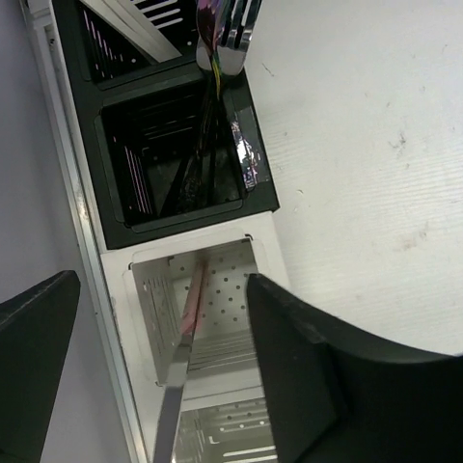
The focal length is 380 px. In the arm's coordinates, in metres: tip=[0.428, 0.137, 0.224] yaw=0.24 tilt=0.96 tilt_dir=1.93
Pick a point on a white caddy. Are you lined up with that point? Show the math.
White caddy: at (180, 249)
Spot straight below the gripper: (202, 271)
Error right in the image ≈ -0.003 m
Error up in the image ≈ 0.015 m
Image right, in the arm's axes = (cos(yaw), sin(yaw)) = (cos(0.24), sin(0.24)) = (0.971, 0.238)
Image up, in the arm's axes = (-sin(yaw), cos(yaw)) = (-0.238, 0.971)
Move = error right · image right + error up · image up = -0.003 · (0.971, 0.238) + 0.015 · (-0.238, 0.971) = (-0.006, 0.014) m
Target = tip + move = (0.428, 0.137) + (-0.006, 0.014) = (0.422, 0.151) m
Distance to move = √((-0.006)² + 0.014²) = 0.015 m
Lined up (within 0.02 m)? 0.015 < 0.02, so yes
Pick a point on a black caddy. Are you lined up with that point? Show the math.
Black caddy: at (200, 218)
Spot straight below the gripper: (202, 271)
Error right in the image ≈ 0.008 m
Error up in the image ≈ 0.033 m
Image right, in the arm's axes = (cos(yaw), sin(yaw)) = (cos(0.24), sin(0.24)) = (0.971, 0.238)
Image up, in the arm's axes = (-sin(yaw), cos(yaw)) = (-0.238, 0.971)
Move = error right · image right + error up · image up = 0.008 · (0.971, 0.238) + 0.033 · (-0.238, 0.971) = (0.000, 0.034) m
Target = tip + move = (0.428, 0.137) + (0.000, 0.034) = (0.428, 0.171) m
Distance to move = √(0.000² + 0.034²) = 0.034 m
Lined up (within 0.02 m)? 0.034 ≥ 0.02, so no
